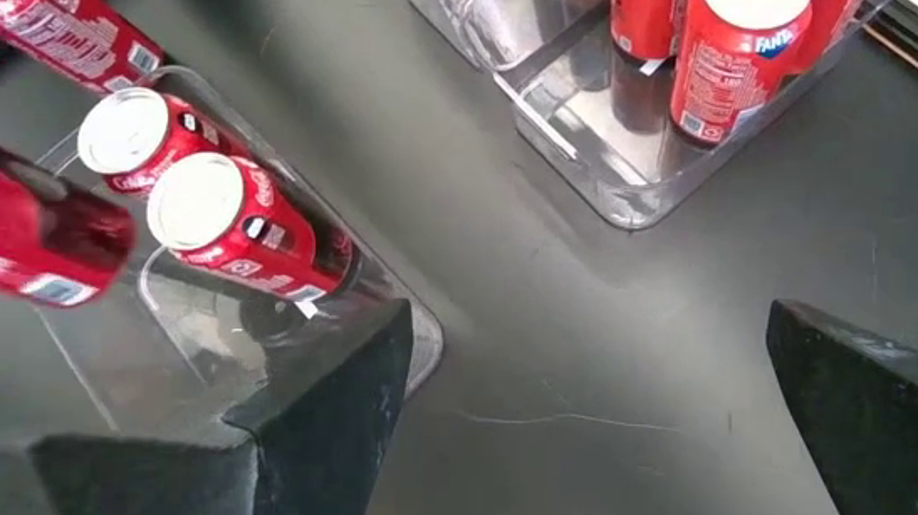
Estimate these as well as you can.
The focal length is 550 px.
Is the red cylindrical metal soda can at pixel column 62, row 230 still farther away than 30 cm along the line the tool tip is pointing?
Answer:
No.
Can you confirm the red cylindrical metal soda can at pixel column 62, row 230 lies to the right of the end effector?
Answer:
No.
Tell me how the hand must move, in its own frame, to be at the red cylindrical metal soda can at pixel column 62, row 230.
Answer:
Left 26.2 cm, down 4.3 cm, forward 17.0 cm.
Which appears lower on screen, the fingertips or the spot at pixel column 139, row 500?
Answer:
The spot at pixel column 139, row 500.
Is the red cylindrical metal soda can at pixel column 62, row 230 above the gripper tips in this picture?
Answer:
Yes.
